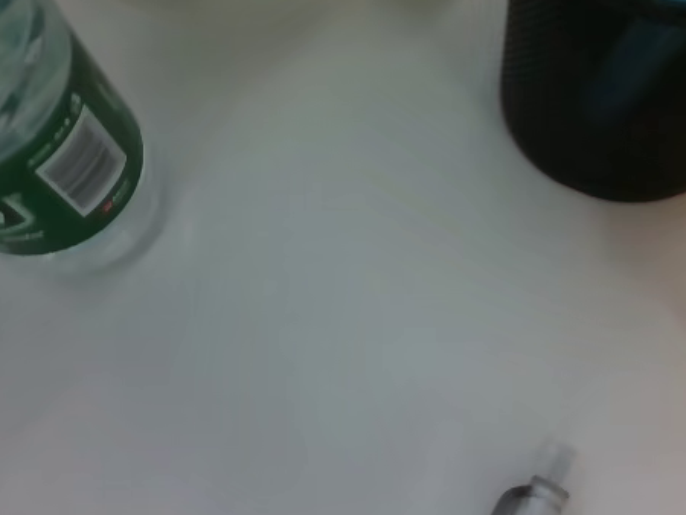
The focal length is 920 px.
### What's the range from the camera to the pen holder?
About 21.1 cm from the camera.

### Point to the table.
<320, 361>

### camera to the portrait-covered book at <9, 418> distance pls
This photo doesn't show any portrait-covered book.

